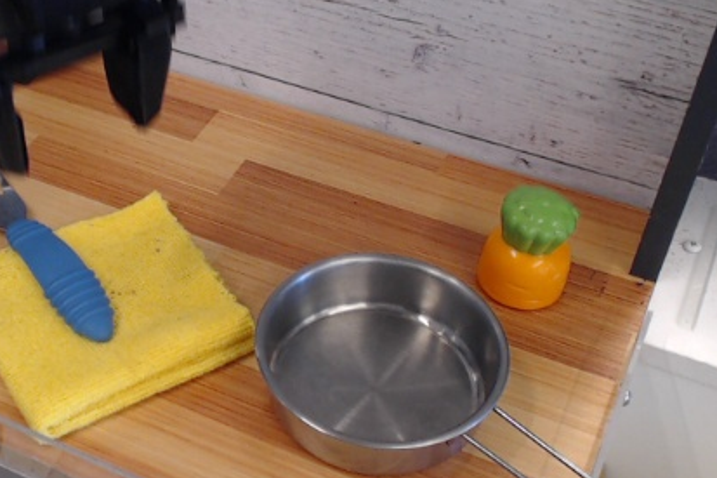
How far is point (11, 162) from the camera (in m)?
0.394
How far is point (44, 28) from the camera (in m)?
0.362
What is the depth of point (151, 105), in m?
0.416
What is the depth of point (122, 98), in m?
0.431
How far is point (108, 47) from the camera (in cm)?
39.4
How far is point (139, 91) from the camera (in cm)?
41.1
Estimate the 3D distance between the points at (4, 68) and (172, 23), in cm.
6.9
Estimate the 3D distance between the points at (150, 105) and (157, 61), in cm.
2.1
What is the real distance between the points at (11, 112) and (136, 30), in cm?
5.5
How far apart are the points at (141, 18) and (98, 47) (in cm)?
2.0
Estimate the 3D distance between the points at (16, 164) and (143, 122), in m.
0.055
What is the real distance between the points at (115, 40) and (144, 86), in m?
0.021
